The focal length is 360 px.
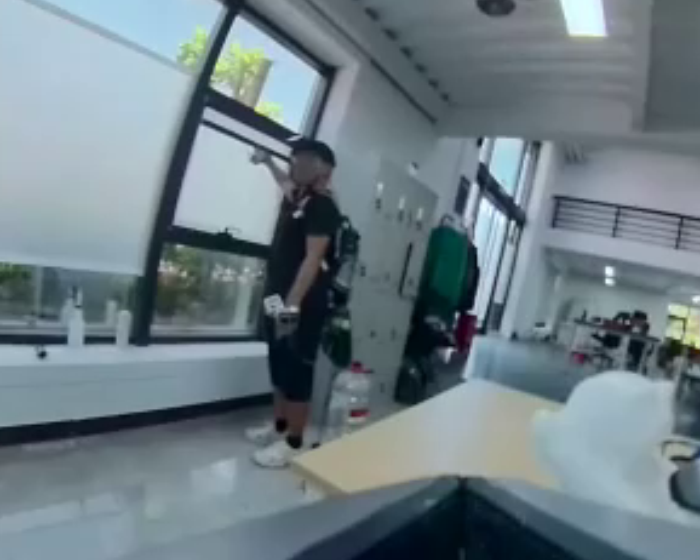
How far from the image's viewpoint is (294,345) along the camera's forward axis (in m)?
1.716

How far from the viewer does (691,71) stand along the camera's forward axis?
144.8 centimetres

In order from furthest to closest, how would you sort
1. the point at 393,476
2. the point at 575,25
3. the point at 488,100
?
1. the point at 488,100
2. the point at 575,25
3. the point at 393,476

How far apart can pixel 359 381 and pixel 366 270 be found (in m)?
0.701

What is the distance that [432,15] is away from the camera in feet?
6.905

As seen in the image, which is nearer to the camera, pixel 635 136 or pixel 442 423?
pixel 442 423

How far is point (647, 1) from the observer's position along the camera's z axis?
105.2 cm

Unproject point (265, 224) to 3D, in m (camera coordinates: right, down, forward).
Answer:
(-0.599, -0.389, 2.633)

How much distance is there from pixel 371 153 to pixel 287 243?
910 millimetres

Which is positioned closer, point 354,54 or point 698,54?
point 698,54

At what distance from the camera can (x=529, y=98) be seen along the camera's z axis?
2.662 m

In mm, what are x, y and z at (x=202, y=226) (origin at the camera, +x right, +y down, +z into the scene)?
(-923, -329, 2310)

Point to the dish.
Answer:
(606,420)

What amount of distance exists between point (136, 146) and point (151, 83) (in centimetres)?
35.2

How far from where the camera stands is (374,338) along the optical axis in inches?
100.99

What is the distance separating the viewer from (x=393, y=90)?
2.824 metres

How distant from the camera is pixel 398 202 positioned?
8.053 feet

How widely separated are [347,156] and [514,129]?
1559 millimetres
